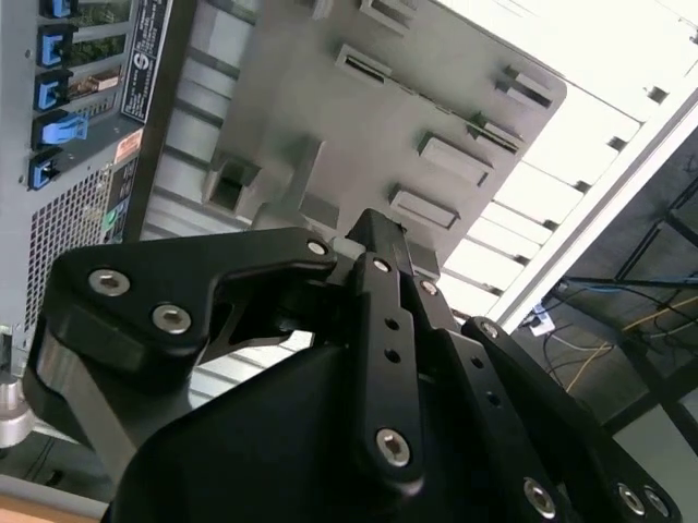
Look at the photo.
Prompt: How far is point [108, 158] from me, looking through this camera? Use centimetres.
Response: 28.2 centimetres.

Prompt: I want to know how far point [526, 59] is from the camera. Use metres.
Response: 0.297 metres.

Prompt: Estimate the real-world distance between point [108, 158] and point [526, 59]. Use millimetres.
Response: 290 millimetres.

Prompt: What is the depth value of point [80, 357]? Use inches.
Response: 2.8 inches.

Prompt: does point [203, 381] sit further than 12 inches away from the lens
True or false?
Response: True.

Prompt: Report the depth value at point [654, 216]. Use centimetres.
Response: 121.3 centimetres.

